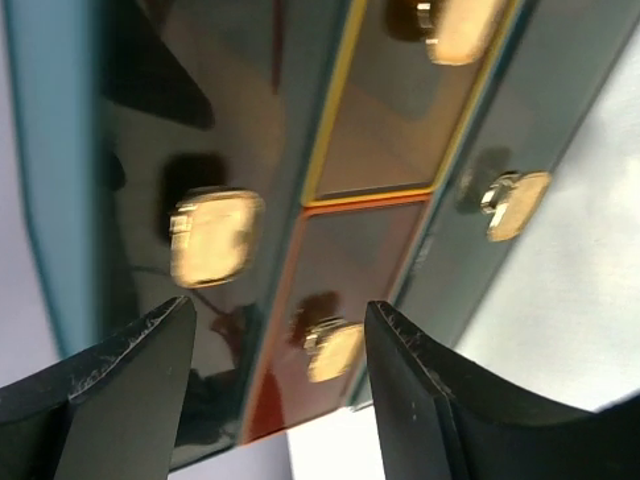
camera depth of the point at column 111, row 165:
14.8 centimetres
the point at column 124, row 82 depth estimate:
13.6 centimetres
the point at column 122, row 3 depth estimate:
12.4 centimetres
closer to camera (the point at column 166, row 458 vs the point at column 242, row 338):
the point at column 166, row 458
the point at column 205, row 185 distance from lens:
17.0 centimetres
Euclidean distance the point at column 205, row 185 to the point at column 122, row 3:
6.1 centimetres
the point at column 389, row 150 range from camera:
20.7 centimetres
